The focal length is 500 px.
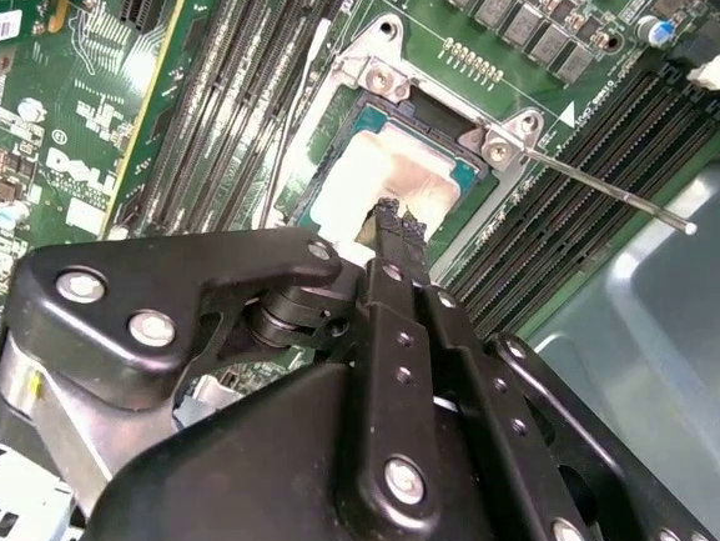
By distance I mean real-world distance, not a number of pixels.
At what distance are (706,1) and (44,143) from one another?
219 mm

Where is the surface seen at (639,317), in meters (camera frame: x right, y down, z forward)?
(0.098, 0.017, 0.175)

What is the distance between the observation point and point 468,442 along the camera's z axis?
0.282 ft

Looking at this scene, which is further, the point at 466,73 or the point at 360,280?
the point at 466,73

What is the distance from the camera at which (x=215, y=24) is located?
150mm

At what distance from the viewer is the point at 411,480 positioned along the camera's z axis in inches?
2.46

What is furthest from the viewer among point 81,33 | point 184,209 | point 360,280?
point 184,209

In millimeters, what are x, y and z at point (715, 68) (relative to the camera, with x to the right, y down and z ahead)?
(100, -57, 141)

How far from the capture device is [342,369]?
0.087 metres

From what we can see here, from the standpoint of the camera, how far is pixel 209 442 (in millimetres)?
60

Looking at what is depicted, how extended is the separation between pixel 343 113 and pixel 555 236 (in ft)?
0.302

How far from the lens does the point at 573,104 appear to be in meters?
0.163

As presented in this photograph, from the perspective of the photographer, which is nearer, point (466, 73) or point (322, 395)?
point (322, 395)

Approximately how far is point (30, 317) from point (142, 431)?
21 millimetres

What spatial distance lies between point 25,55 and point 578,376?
222 mm

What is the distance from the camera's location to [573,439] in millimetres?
103

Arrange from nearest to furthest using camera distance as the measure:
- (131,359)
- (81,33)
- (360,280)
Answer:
(131,359) → (360,280) → (81,33)

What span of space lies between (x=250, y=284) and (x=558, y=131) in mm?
125

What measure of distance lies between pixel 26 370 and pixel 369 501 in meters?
0.051

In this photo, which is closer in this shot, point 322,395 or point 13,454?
point 322,395

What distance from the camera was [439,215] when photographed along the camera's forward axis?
0.582 feet

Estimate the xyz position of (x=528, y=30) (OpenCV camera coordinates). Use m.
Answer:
(0.049, -0.070, 0.145)

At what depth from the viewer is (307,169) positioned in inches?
6.90
